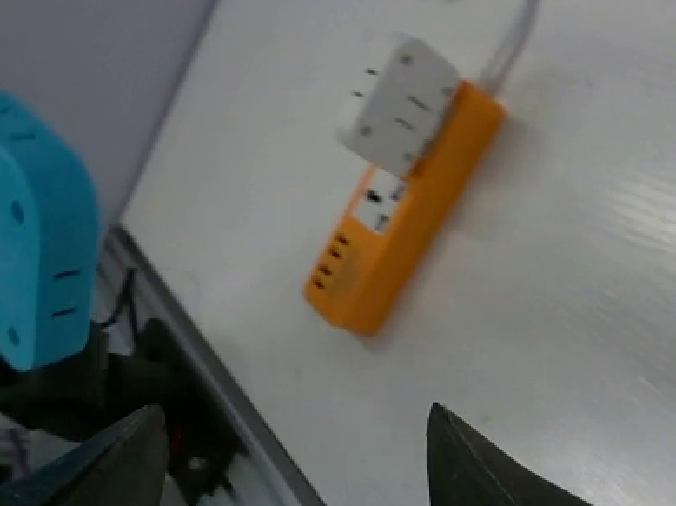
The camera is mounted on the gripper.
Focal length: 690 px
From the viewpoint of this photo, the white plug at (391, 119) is 355 millimeters away.
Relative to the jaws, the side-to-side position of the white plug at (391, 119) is 42 millimeters to the right.
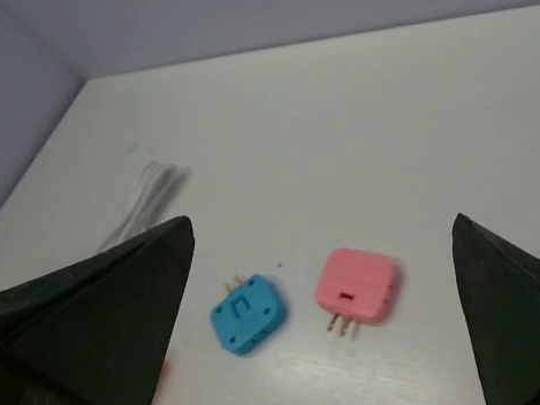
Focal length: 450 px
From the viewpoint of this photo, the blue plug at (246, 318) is 408 millimeters away.
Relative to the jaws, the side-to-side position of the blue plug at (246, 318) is 76 millimeters to the left.
